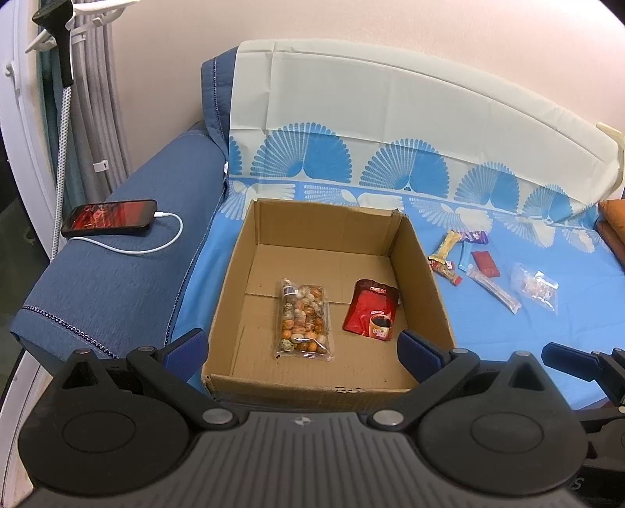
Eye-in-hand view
1. Left or right: in which direction does the phone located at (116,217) need to move to be horizontally centred, with the camera kept still?
Right
2. Does the phone need to move down or up in the image so that it reaches the red coffee sachet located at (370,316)?
Down
3. Does the red coffee sachet have a width smaller than 12 cm? Answer yes or no.
Yes
